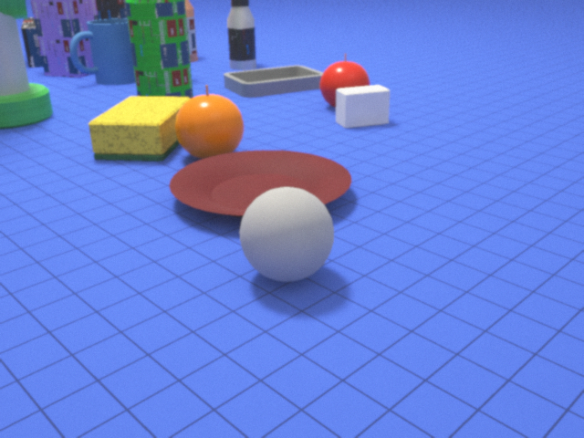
* **farther target (the bottle at 241,36, the plate at 255,178):** the bottle
* **point 212,433 z distance from camera:** 25 cm
* **3D dist the bottle at 241,36 to the tray at 272,85:** 20 cm
* **range to the tray at 272,85:** 81 cm
* **point 323,220/the sponge at 137,130 farther from lens:** the sponge at 137,130
* **point 9,403 depth (from camera):** 26 cm
